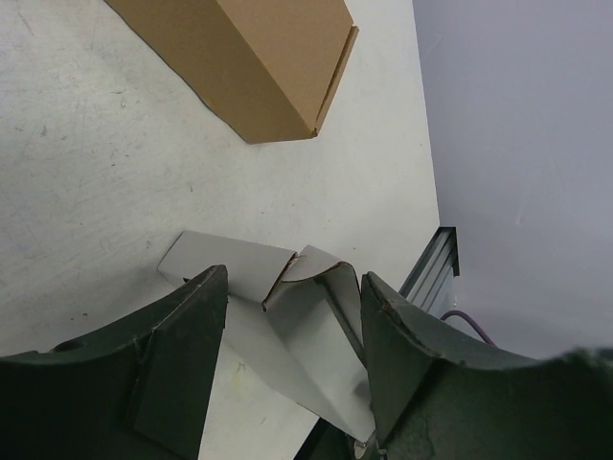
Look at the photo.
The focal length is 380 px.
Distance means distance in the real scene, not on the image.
1. Length of the straight line joining the point at column 461, row 211 and the point at column 476, row 174?
around 6.6 cm
2. How far is the point at column 476, row 174 from me, looking through this camera?
around 57.2 cm
3. Tell me the distance from the viewpoint to the point at column 360, row 83.
around 35.3 cm
4. Give the 3D distance separating the point at column 541, row 57 and the point at column 28, row 113.
around 54.8 cm
5. Depth to the point at column 541, row 57, please.
around 46.8 cm
6. Which is the more distant of the point at column 484, row 383 and the point at column 28, row 113?
the point at column 28, row 113
7. What's the distance to the point at column 461, row 211 from the camera position?
around 61.0 cm
8. For the log: distance between the point at column 360, row 83 and the point at column 597, row 145?
around 34.6 cm
